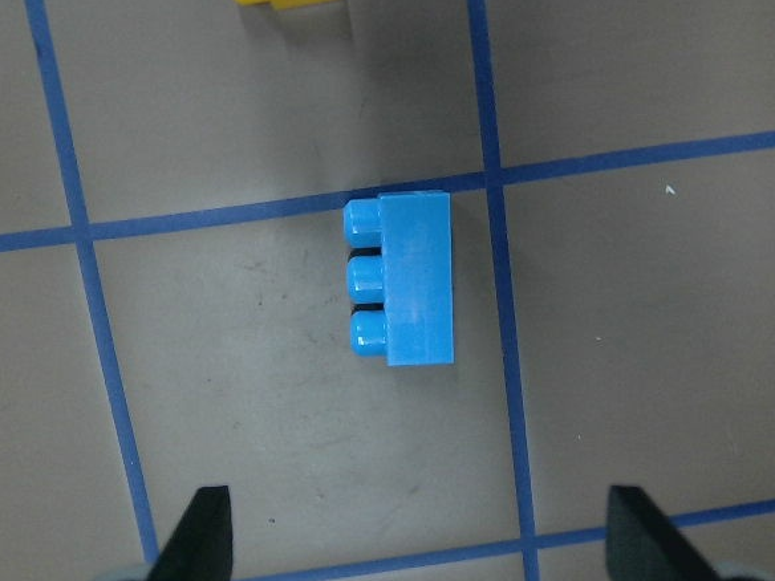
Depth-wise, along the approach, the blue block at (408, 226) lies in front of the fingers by 179 millimetres.
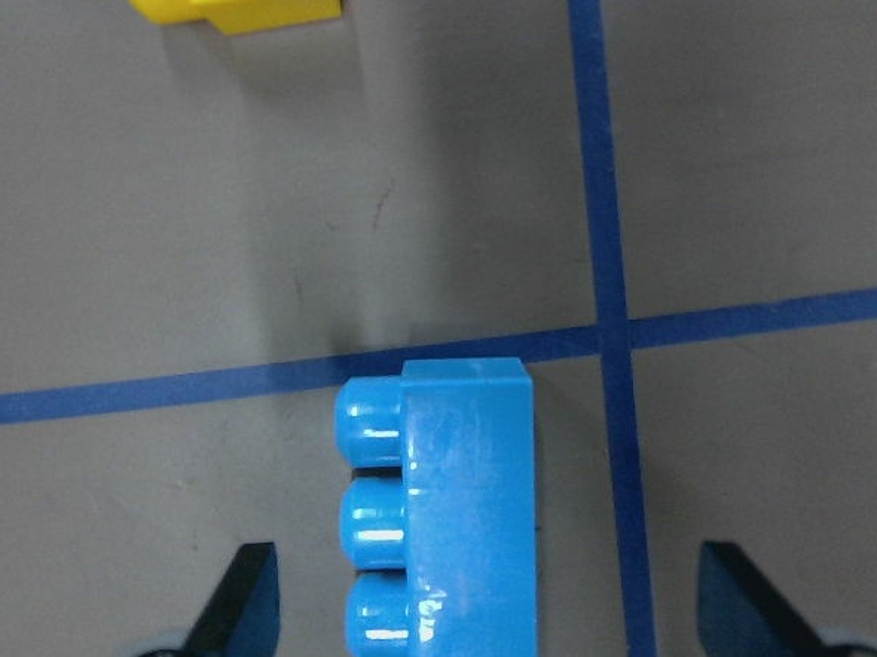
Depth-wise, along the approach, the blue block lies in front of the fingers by 38 millimetres.
